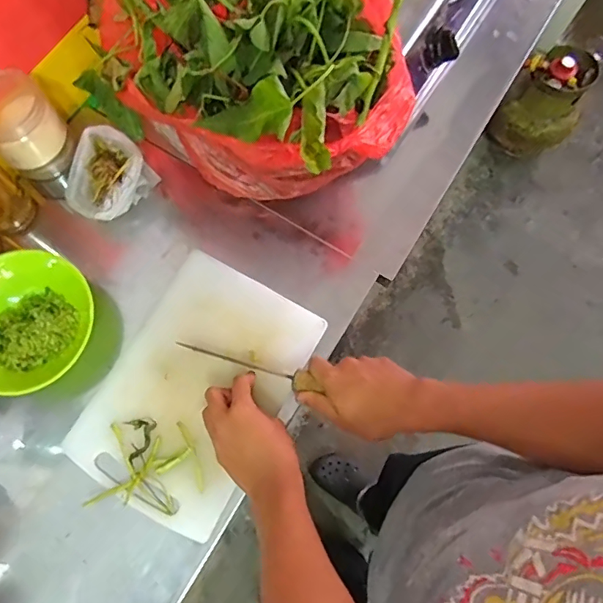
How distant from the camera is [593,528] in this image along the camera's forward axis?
29.3 centimetres

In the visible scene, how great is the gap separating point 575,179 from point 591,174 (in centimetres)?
5.1

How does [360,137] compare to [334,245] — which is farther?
[334,245]

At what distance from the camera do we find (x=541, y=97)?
1357 mm

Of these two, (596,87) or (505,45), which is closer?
(505,45)

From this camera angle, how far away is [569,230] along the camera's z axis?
4.945 ft

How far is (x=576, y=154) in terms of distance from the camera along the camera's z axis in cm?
152.3

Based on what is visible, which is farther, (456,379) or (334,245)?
(456,379)

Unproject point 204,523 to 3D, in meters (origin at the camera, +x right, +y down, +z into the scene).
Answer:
(-0.113, 0.257, 0.554)

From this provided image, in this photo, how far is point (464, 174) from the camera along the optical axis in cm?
148.0

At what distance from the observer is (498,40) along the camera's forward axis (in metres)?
0.769

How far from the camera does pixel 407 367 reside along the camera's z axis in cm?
141.9

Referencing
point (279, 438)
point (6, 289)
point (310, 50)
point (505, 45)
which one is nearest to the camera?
point (310, 50)

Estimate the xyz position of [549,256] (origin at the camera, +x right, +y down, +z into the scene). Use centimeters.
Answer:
(74.1, -13.6, 148.9)

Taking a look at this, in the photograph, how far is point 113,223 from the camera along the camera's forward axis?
0.655 meters

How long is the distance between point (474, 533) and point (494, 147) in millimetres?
1379

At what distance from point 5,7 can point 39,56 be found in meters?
0.062

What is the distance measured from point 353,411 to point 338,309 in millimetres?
181

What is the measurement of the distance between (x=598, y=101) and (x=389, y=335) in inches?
39.34

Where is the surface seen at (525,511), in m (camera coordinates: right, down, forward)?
(0.173, 0.162, 0.384)

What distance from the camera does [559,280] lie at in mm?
1466

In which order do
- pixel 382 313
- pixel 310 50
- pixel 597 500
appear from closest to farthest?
pixel 597 500 → pixel 310 50 → pixel 382 313

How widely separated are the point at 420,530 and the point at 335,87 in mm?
448
